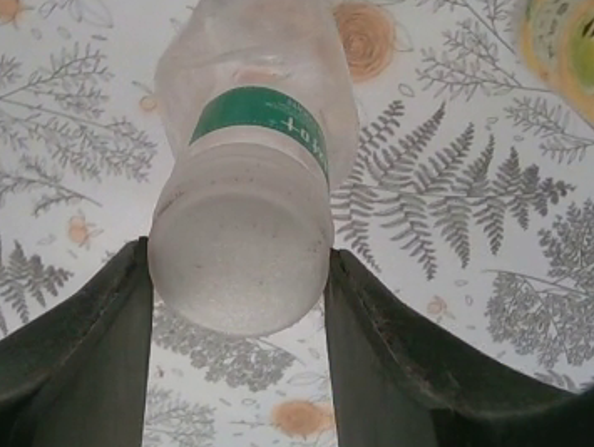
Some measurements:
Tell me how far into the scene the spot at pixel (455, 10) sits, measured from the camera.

The depth is 31.8 cm.

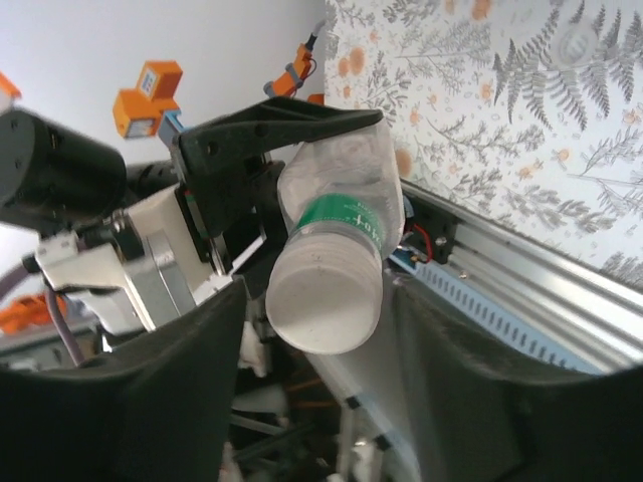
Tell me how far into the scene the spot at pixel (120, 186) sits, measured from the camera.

The depth is 27.2 cm.

